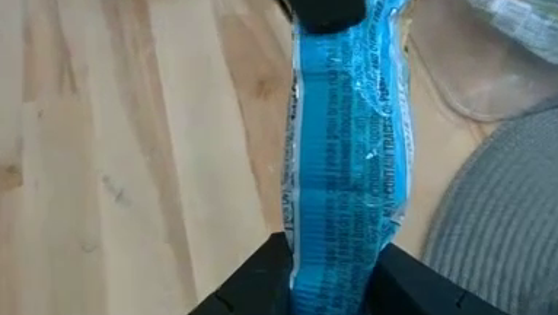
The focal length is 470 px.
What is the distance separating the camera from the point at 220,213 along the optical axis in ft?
0.882

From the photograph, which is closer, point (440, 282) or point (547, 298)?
point (440, 282)

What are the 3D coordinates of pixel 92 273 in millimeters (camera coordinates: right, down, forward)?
(-100, 62, 254)

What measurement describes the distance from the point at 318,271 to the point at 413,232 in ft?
0.609

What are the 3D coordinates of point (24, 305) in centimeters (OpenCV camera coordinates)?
(-13.3, 7.7, 24.6)

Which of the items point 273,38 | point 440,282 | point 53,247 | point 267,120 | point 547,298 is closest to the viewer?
point 440,282

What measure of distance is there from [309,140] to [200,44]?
26.3cm

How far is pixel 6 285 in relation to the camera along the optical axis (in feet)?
0.827

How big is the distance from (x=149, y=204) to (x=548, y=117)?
0.248 meters

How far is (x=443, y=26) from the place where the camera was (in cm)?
33.2

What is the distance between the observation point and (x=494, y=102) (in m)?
0.299

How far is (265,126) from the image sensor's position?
29.7cm

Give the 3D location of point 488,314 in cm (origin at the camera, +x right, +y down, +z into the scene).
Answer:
(3.0, 2.2, 6.6)

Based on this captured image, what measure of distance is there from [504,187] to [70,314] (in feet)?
0.811

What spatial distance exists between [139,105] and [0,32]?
126 mm

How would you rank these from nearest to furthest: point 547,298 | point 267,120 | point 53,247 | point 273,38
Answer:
point 547,298 < point 53,247 < point 267,120 < point 273,38

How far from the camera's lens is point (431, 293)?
7.2 centimetres

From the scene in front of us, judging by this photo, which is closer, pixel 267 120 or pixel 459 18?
pixel 267 120

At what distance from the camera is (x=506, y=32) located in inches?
12.07

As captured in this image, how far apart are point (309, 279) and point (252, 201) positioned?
0.610ft

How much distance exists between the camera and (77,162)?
288 mm

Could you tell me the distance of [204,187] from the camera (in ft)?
0.909

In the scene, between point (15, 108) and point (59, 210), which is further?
point (15, 108)
